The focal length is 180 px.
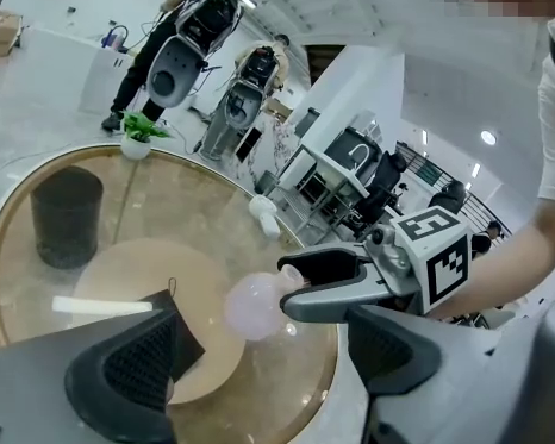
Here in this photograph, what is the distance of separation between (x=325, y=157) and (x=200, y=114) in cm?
416.5

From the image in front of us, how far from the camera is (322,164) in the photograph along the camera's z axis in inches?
61.81

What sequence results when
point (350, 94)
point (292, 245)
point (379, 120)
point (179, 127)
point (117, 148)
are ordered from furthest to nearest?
1. point (379, 120)
2. point (179, 127)
3. point (350, 94)
4. point (292, 245)
5. point (117, 148)

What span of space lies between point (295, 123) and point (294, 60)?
293.7 centimetres

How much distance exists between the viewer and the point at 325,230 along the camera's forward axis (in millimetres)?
1839

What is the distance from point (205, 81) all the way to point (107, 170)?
16.464ft

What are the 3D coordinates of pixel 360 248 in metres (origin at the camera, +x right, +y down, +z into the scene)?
(0.105, 0.033, 0.219)

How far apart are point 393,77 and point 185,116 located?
422.2 centimetres

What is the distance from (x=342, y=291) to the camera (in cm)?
15.2

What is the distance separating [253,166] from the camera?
2015 mm

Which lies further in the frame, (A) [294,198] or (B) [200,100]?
(B) [200,100]

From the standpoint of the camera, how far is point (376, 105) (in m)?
2.982

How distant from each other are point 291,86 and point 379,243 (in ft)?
19.146

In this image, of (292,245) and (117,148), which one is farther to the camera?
(292,245)

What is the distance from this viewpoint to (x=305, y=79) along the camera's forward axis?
4481 mm

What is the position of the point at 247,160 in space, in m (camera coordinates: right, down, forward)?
(-0.339, -0.705, 1.966)

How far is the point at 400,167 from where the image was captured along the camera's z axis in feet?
6.231

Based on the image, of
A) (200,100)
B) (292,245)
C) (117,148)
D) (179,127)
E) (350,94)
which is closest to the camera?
(117,148)

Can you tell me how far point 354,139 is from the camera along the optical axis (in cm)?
195.6

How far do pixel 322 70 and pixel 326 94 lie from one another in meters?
1.628

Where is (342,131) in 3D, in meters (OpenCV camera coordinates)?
(0.810, -1.114, 2.050)

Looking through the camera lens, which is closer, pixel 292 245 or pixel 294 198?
pixel 292 245

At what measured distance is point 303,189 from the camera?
2224 millimetres
